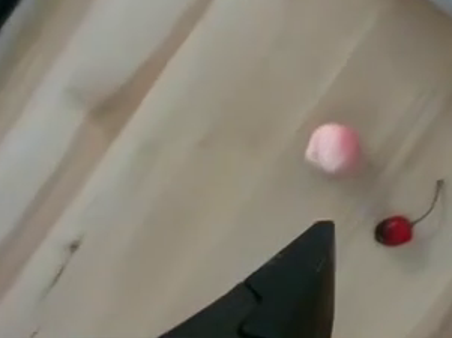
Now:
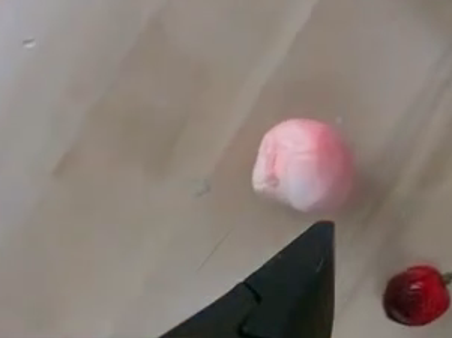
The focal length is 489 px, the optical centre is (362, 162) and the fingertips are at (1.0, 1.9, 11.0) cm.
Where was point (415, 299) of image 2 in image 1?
[391, 230]
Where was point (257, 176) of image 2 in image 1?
[307, 154]
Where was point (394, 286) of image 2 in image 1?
[380, 225]
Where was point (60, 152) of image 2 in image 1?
[202, 134]
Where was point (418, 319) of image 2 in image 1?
[392, 241]
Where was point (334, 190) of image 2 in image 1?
[349, 165]
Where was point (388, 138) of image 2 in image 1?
[384, 139]
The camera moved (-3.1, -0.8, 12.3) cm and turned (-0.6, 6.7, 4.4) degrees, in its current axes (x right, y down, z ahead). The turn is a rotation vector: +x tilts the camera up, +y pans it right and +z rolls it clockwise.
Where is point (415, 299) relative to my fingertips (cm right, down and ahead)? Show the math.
Match in image 1: (391, 230)
Lens distortion: small
With the camera's turn undone = (391, 230) rotated by (0.6, -6.7, -4.4) degrees = (339, 225)
Shift in x = 339 − 415 = -76 px
Pixels from centre = 339 − 362 = -23 px
Depth = (focal length × move right − pixels from centre × move ahead) ÷ shift = (489 × (-3.1) − (-23) × 12.3) ÷ (-76) = (-1515.9 − (-282.9)) ÷ (-76) = -1233 ÷ (-76) = 16.2 cm
Right of the camera = (x − centre x) × depth ÷ focal length = (415 − 362) × 16.2 ÷ 489 = 1.8 cm
Down from the camera = (y − centre y) × depth ÷ focal length = (299 − 162) × 16.2 ÷ 489 = 4.5 cm
From the fingertips = (right, down, depth) − fingertips = (1.8, 4.5, 16.2) − (1.0, 1.9, 11.0) = (0.8, 2.6, 5.2) cm
Between the fingers? no
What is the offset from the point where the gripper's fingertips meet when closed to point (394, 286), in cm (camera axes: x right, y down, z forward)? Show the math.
Match in image 1: (380, 225)
Lens distortion: small
With the camera's turn undone = (380, 225) rotated by (0.6, -6.7, -4.4) degrees = (327, 221)
Shift in x = 327 − 394 = -67 px
Pixels from centre = 327 − 362 = -35 px
Depth = (focal length × move right − pixels from centre × move ahead) ÷ shift = (489 × (-3.1) − (-35) × 12.3) ÷ (-67) = (-1515.9 − (-430.5)) ÷ (-67) = -1085.4 ÷ (-67) = 16.2 cm
Right of the camera = (x − centre x) × depth ÷ focal length = (394 − 362) × 16.2 ÷ 489 = 1.1 cm
Down from the camera = (y − centre y) × depth ÷ focal length = (286 − 162) × 16.2 ÷ 489 = 4.1 cm
From the fingertips = (right, down, depth) − fingertips = (1.1, 4.1, 16.2) − (1.0, 1.9, 11.0) = (0.1, 2.2, 5.2) cm
Between the fingers? no
